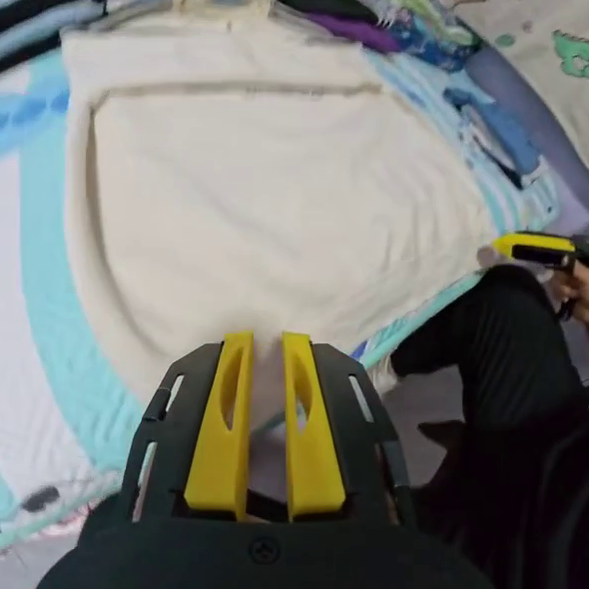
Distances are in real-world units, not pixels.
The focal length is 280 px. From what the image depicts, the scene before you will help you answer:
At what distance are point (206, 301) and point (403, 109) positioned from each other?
2.001 ft

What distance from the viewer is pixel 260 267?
257 mm

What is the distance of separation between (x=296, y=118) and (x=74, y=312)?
0.361 meters

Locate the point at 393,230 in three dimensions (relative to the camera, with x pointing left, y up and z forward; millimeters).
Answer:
(-124, 82, 340)

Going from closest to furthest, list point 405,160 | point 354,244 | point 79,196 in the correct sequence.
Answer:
point 79,196, point 354,244, point 405,160

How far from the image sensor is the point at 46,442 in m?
0.143

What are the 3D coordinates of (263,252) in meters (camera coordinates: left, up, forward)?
(0.029, 0.040, 0.262)

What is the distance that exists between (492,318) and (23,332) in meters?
0.670

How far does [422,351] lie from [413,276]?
1.607ft

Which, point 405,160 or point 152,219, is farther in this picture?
point 405,160

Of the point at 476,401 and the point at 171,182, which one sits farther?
the point at 476,401

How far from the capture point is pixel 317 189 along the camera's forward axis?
0.315 metres

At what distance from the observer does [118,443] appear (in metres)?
0.175

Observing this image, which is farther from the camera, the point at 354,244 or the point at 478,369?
the point at 478,369

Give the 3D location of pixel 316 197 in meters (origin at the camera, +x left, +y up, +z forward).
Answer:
(-0.026, 0.109, 0.309)

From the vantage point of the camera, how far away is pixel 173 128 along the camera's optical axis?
0.936ft

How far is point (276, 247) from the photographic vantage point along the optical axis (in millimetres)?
269

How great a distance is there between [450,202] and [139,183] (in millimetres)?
472

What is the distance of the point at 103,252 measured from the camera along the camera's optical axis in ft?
0.670

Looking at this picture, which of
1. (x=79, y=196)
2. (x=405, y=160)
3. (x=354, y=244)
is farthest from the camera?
(x=405, y=160)

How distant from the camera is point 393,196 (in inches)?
14.42

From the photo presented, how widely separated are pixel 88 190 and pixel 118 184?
0.031 m

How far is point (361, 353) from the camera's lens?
1.079ft
